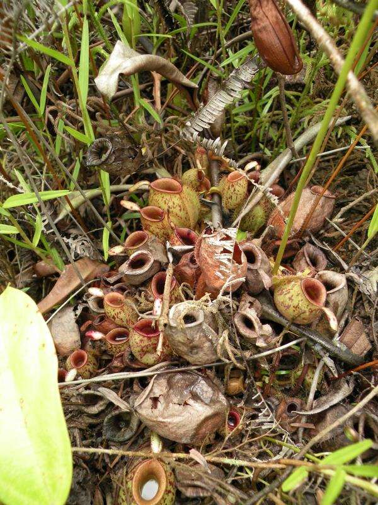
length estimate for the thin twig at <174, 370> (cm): 25.1
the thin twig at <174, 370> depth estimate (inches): 19.3
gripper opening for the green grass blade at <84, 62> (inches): 0.3
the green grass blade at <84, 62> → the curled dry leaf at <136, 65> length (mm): 68
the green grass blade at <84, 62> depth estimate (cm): 49.3
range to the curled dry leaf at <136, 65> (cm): 45.7
